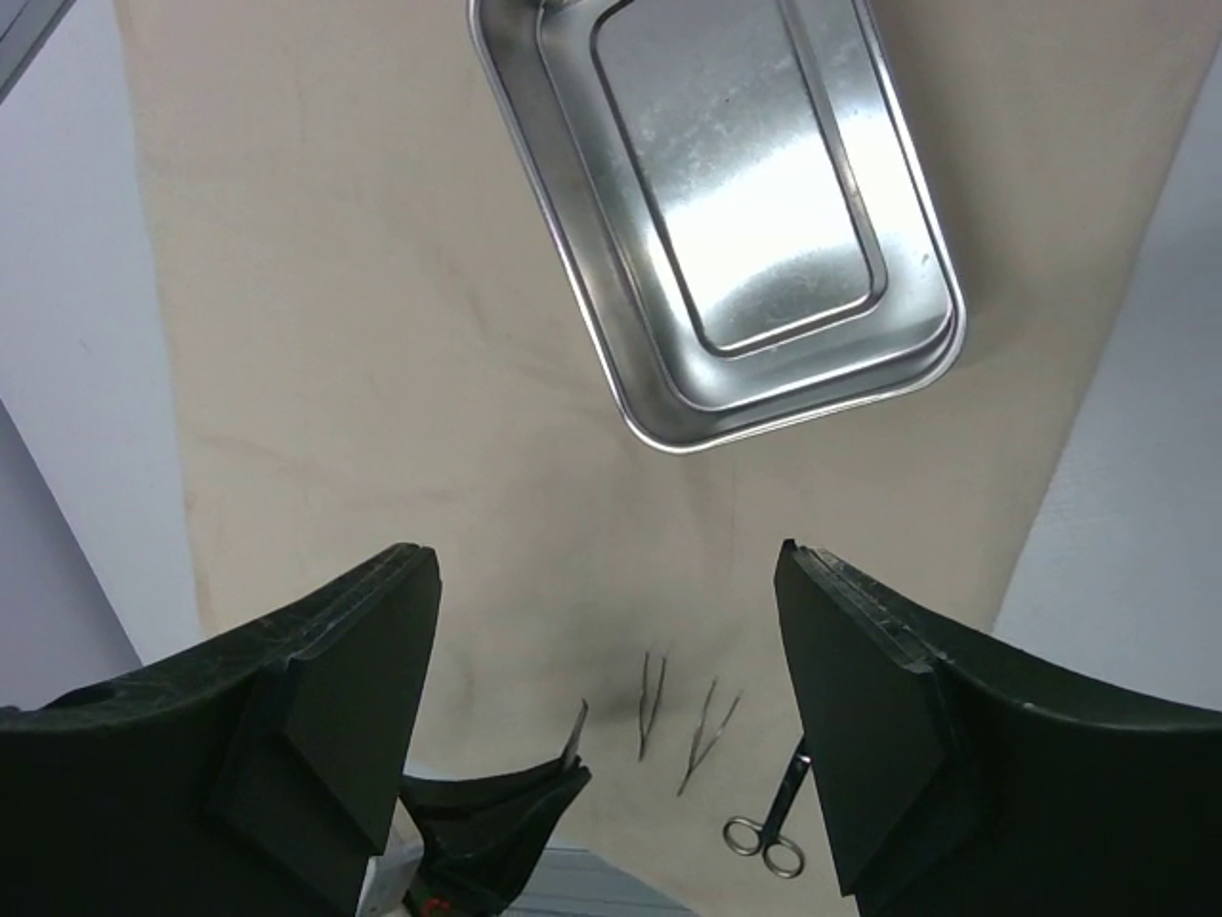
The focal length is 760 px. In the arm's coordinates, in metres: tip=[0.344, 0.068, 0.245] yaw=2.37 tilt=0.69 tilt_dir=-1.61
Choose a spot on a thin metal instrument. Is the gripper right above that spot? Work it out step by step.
Thin metal instrument: pixel (697, 753)
Where the gripper would land: (851, 331)
Offset right in the image ~ -0.058 m
Offset up in the image ~ -0.269 m
Image right, in the arm's axes = (cos(yaw), sin(yaw)) = (cos(2.37), sin(2.37)) = (-0.717, 0.697)
Image up, in the arm's axes = (-sin(yaw), cos(yaw)) = (-0.697, -0.717)
Move = offset right * image right + offset up * image up = -0.058 * (-0.717, 0.697) + (-0.269) * (-0.697, -0.717) = (0.229, 0.152) m
New position = tip + move = (0.344, 0.068) + (0.229, 0.152) = (0.573, 0.220) m
Length of the move = sqrt(0.229**2 + 0.152**2) = 0.275 m
Lined up (within 0.02 m)? 0.275 >= 0.02, so no
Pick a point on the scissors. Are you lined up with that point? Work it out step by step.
Scissors: pixel (766, 835)
Where the gripper would land: (851, 331)
Offset right in the image ~ -0.011 m
Offset up in the image ~ -0.313 m
Image right, in the arm's axes = (cos(yaw), sin(yaw)) = (cos(2.37), sin(2.37)) = (-0.717, 0.697)
Image up, in the arm's axes = (-sin(yaw), cos(yaw)) = (-0.697, -0.717)
Move = offset right * image right + offset up * image up = -0.011 * (-0.717, 0.697) + (-0.313) * (-0.697, -0.717) = (0.226, 0.217) m
New position = tip + move = (0.344, 0.068) + (0.226, 0.217) = (0.570, 0.285) m
Length of the move = sqrt(0.226**2 + 0.217**2) = 0.313 m
Lined up (within 0.02 m)? 0.313 >= 0.02, so no
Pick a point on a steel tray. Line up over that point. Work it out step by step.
Steel tray: pixel (715, 148)
Where the gripper would land: (851, 331)
Offset right in the image ~ -0.072 m
Offset up in the image ~ 0.078 m
Image right, in the arm's axes = (cos(yaw), sin(yaw)) = (cos(2.37), sin(2.37)) = (-0.717, 0.697)
Image up, in the arm's axes = (-sin(yaw), cos(yaw)) = (-0.697, -0.717)
Move = offset right * image right + offset up * image up = -0.072 * (-0.717, 0.697) + 0.078 * (-0.697, -0.717) = (-0.003, -0.106) m
New position = tip + move = (0.344, 0.068) + (-0.003, -0.106) = (0.341, -0.038) m
Length of the move = sqrt((-0.003)**2 + (-0.106)**2) = 0.106 m
Lined up before the move (within 0.02 m)? 0.106 >= 0.02, so no
